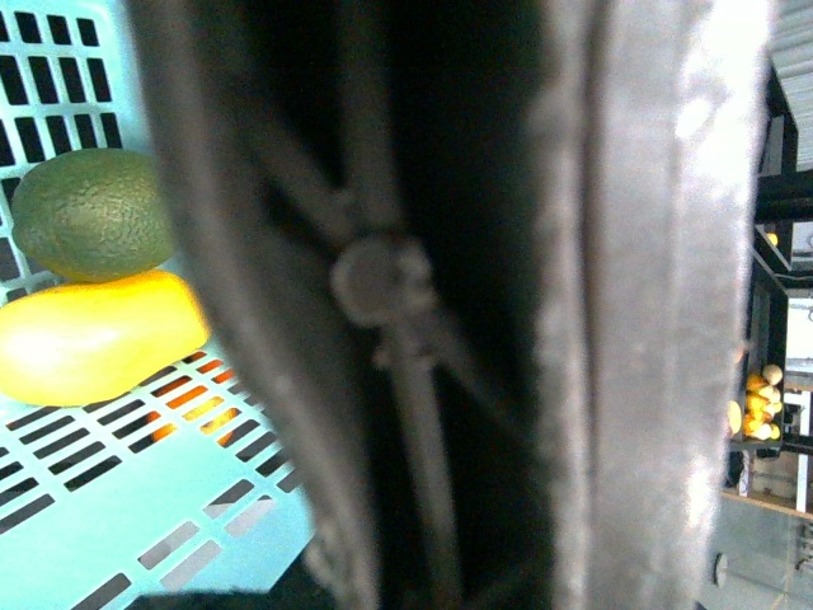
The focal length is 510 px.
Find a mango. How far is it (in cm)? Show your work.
Location: (95, 336)
Edges: (91, 284), (111, 399)
Span in the image = sqrt((111 - 91)^2 + (399 - 284)^2) = 117 px
Physical span: about 5.7 cm
Distance = focal length * physical span / span in the image = 510 * 5.7 / 117 = 24.8 cm
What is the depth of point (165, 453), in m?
0.251
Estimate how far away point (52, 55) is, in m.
0.254
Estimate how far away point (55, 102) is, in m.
0.258
